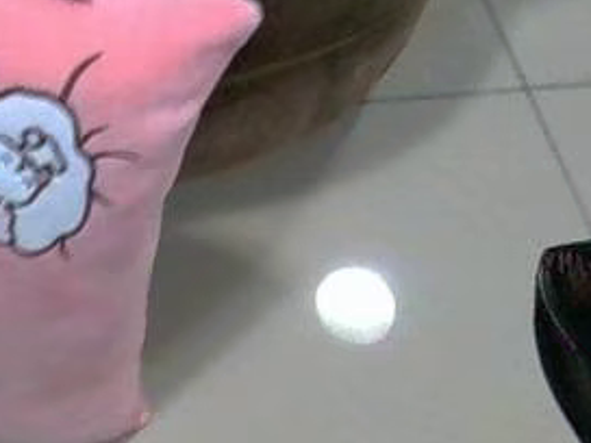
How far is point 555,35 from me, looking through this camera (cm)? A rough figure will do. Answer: 97cm
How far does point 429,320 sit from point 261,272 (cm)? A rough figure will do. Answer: 15cm
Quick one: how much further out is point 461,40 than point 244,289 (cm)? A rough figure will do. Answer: 20cm
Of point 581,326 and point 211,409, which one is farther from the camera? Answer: point 211,409
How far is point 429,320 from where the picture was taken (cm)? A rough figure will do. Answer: 78cm
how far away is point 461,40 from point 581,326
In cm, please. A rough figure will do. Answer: 88cm
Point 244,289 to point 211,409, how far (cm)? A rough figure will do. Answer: 11cm
